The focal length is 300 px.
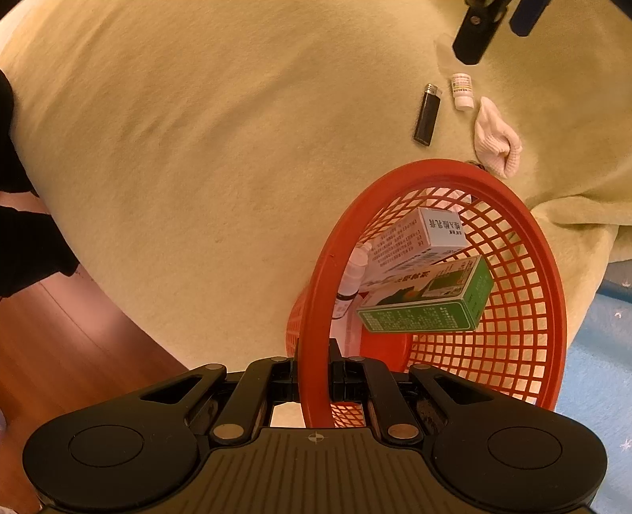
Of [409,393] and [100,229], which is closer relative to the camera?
[409,393]

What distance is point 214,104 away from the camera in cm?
24.4

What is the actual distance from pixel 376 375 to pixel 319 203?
0.762ft

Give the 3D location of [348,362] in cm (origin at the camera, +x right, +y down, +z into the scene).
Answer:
(1.1, 3.6, 9.6)

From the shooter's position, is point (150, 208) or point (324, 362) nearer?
point (324, 362)

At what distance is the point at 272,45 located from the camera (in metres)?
0.252

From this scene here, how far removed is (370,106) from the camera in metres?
0.299

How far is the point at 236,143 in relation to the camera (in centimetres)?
25.8

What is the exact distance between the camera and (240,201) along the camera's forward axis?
0.268 m

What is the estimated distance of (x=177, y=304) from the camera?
26.1cm

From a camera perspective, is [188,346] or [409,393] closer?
[409,393]

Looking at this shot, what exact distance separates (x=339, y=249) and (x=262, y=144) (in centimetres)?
20.8

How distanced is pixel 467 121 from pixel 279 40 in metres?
0.247

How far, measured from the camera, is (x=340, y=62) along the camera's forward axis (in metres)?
0.278

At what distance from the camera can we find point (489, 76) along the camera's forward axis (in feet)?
0.997

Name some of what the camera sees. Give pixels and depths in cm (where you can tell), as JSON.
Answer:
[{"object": "white box", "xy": [427, 238]}, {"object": "blue rug", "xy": [595, 376]}, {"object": "green box", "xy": [427, 306]}, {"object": "red mesh basket", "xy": [436, 170]}, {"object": "yellow blanket", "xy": [197, 158], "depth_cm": 24.7}, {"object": "small white bottle", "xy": [462, 90], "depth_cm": 29.6}]

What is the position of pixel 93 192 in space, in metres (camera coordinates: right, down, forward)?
(-0.207, -0.066, 0.216)

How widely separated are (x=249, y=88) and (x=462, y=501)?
31.5 cm
